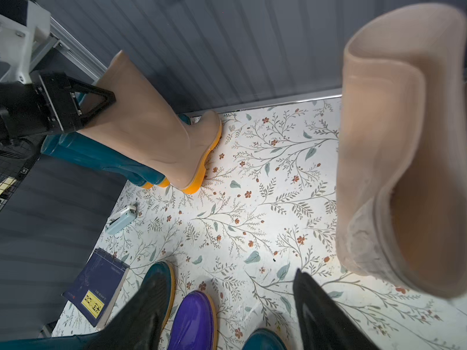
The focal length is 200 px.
range to the beige boot at column 411, row 88 from gripper tips ... 142mm
